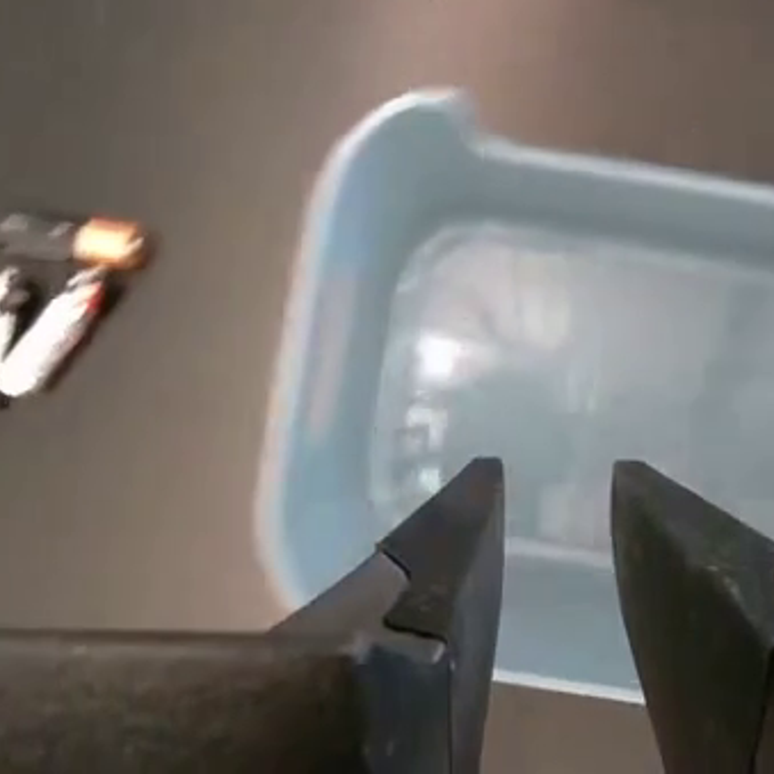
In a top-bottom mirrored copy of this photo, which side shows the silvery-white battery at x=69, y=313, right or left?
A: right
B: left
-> B: left
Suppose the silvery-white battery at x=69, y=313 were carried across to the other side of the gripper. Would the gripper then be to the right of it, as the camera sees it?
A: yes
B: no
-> B: no
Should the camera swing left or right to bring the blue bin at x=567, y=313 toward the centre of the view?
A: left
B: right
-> B: right
